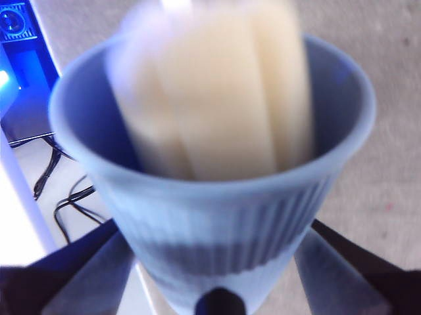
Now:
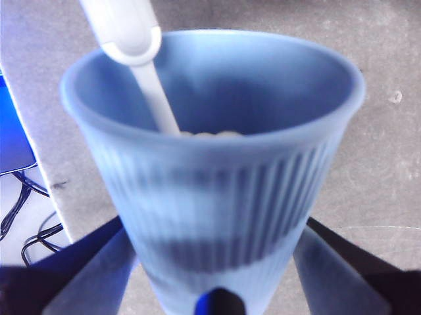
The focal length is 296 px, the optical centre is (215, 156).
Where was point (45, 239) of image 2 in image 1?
[76, 202]
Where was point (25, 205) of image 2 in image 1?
[56, 169]
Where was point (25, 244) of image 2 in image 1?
[57, 207]
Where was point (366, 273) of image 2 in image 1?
on the gripper
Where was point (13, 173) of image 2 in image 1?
[43, 138]
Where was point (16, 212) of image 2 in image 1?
[48, 175]
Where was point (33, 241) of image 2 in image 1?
[64, 203]
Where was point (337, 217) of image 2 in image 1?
[376, 173]
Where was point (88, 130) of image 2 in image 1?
moved
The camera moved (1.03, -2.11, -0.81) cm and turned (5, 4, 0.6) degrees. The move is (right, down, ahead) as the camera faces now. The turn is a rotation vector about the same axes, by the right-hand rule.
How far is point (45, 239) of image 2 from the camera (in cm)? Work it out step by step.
In image 1: (76, 202)
Lens distortion: small
With the camera's turn undone = (76, 202) rotated by (-5, -4, -0.6) degrees = (48, 233)
Shift in y = 233 - 239 = -6 px, too small to triangulate
Depth by eye ≈ 95.3 cm
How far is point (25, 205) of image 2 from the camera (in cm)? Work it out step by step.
In image 1: (56, 169)
Lens distortion: small
With the camera's turn undone = (56, 169) rotated by (-5, -4, -0.6) degrees = (27, 198)
Shift in y = 198 - 205 = -7 px, too small to triangulate
Depth by eye ≈ 90.6 cm
